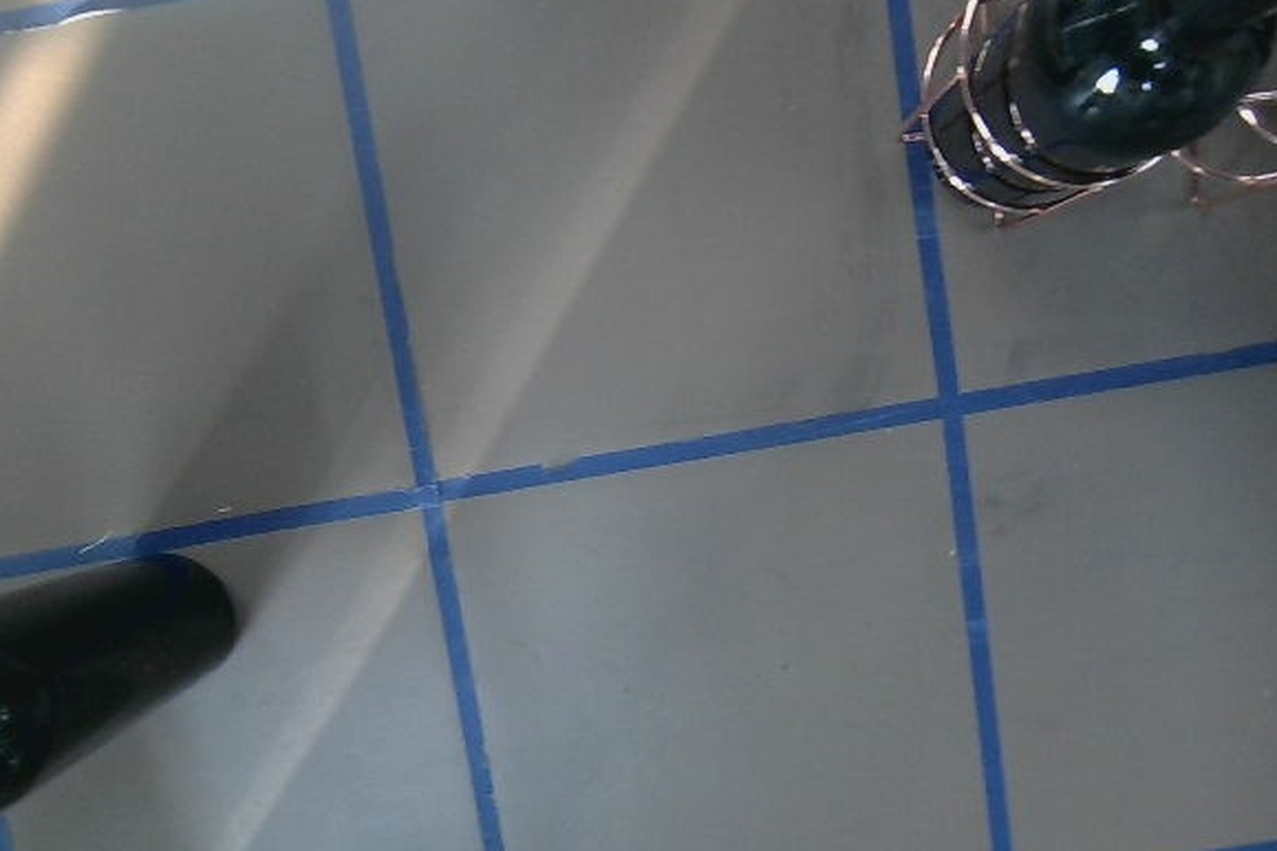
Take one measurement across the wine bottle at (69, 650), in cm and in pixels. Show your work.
True span ~ 6.2 cm
Opposite edges: (29, 589), (120, 727)
Span in the image = sqrt((120 - 29)**2 + (727 - 589)**2) = 165 px
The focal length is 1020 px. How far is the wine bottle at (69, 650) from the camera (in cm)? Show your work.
Distance from the camera = focal length * true span / span in the image = 1020 * 6.2 / 165 = 38.3 cm
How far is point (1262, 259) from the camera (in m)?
0.46
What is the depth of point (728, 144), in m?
0.45
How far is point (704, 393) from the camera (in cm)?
46.7
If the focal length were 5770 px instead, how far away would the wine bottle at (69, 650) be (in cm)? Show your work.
Distance from the camera = focal length * true span / span in the image = 5770 * 6.2 / 165 = 216.8 cm
